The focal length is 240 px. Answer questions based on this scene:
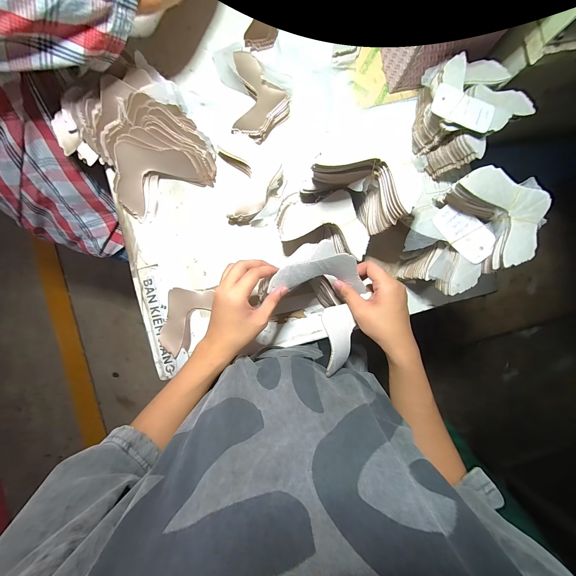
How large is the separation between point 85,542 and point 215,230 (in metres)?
0.433

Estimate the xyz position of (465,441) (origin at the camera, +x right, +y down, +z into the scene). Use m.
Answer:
(1.035, 0.893, 1.423)

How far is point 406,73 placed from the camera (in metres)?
0.468

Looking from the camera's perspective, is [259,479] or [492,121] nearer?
[259,479]

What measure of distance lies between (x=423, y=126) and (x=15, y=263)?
6.421 feet

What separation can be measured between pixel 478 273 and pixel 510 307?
1.375m

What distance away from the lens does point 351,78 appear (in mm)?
505

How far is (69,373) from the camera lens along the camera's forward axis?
1.303 meters

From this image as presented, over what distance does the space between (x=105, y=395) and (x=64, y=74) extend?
4.856 feet

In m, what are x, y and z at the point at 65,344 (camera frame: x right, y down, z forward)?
(-1.190, 0.302, 1.305)

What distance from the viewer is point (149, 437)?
31.1 centimetres

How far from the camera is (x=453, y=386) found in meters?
1.466

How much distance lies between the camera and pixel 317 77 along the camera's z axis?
0.491 m

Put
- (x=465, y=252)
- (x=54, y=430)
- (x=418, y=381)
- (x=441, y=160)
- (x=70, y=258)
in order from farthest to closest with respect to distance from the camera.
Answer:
(x=54, y=430) → (x=70, y=258) → (x=441, y=160) → (x=465, y=252) → (x=418, y=381)

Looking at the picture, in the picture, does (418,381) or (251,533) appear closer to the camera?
(251,533)

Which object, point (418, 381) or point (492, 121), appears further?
point (492, 121)

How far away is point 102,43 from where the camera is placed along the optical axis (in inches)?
13.00

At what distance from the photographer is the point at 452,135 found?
44.1 centimetres

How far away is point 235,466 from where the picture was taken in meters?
0.214

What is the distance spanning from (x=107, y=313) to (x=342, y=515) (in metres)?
1.564

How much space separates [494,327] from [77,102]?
1.914 meters

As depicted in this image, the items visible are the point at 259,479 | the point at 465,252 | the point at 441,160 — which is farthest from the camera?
the point at 441,160

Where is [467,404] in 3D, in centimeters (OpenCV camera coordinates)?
(106.5, 69.3, 144.8)
